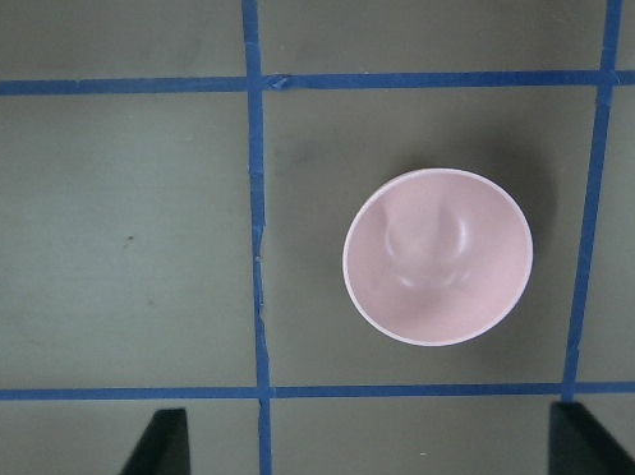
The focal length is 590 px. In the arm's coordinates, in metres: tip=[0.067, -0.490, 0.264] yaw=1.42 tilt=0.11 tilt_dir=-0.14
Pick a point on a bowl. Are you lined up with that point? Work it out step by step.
Bowl: at (438, 249)
Spot straight below the gripper: (339, 208)
Offset right in the picture ≈ 0.070 m
Offset up in the picture ≈ -0.031 m
Picture right, in the arm's axes = (cos(yaw), sin(yaw)) = (cos(1.42), sin(1.42)) = (0.150, 0.989)
Picture up, in the arm's axes = (-sin(yaw), cos(yaw)) = (-0.989, 0.150)
Move = offset right · picture right + offset up · picture up = 0.070 · (0.150, 0.989) + (-0.031) · (-0.989, 0.150) = (0.041, 0.065) m
New position = tip + move = (0.067, -0.490) + (0.041, 0.065) = (0.108, -0.425) m
Distance to move = √(0.041² + 0.065²) = 0.077 m
Lined up (within 0.02 m)? 0.077 ≥ 0.02, so no
